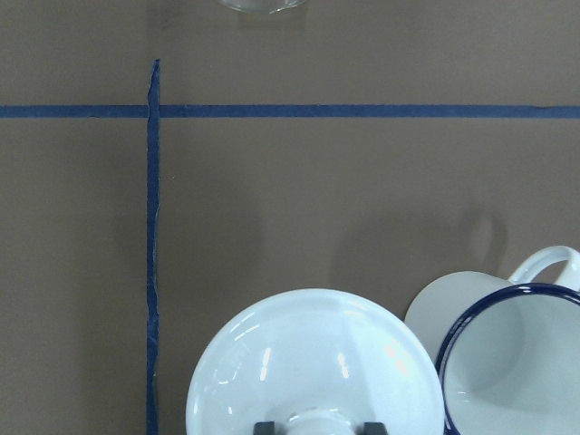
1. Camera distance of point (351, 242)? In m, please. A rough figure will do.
0.33 m.
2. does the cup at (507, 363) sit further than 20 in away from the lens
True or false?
False.
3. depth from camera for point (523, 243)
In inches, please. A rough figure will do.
13 in.
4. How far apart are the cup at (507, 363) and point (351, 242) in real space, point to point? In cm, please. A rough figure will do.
14 cm.
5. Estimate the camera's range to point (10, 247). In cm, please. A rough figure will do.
33 cm.
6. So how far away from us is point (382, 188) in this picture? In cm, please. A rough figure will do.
33 cm.
